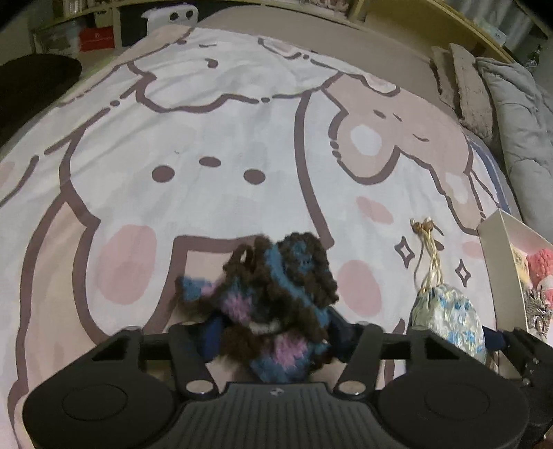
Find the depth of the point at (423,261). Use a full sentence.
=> The scene depth at the point at (423,261) is 23.4 cm.
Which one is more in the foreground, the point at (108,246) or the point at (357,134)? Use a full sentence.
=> Looking at the point at (108,246) and the point at (357,134), the camera sits closer to the point at (108,246).
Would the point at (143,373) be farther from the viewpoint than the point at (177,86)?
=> nope
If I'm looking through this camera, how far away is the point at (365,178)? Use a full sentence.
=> The depth of the point at (365,178) is 26.2 cm.
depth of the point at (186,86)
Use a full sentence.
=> From where the picture was taken, the point at (186,86) is about 26.4 cm away.
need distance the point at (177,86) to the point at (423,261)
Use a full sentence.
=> The distance separating the point at (177,86) and the point at (423,261) is roughly 35.4 cm.
